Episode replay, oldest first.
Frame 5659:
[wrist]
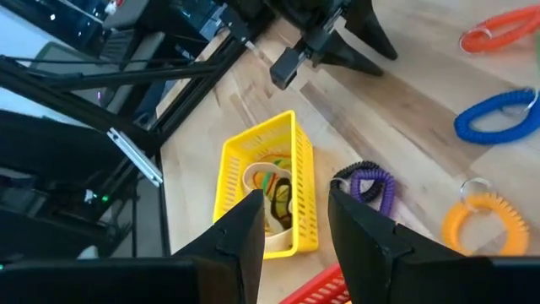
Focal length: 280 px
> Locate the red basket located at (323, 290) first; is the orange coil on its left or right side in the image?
right
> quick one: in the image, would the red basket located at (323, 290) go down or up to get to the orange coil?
up
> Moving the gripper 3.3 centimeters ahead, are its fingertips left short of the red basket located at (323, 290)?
Yes
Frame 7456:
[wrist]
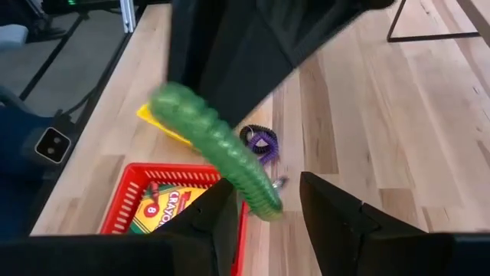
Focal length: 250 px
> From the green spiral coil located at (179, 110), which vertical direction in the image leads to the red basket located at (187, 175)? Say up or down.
down
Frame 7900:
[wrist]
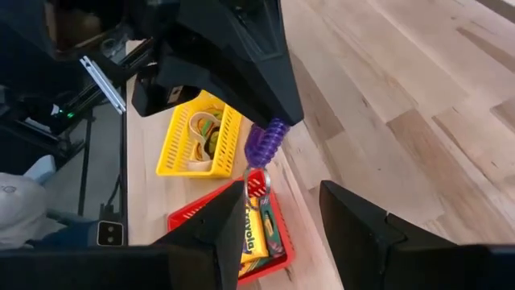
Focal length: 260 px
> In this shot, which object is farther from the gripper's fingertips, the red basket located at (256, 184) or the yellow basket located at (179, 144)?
yellow basket
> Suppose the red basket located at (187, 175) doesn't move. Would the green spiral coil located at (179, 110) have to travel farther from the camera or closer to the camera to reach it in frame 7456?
farther
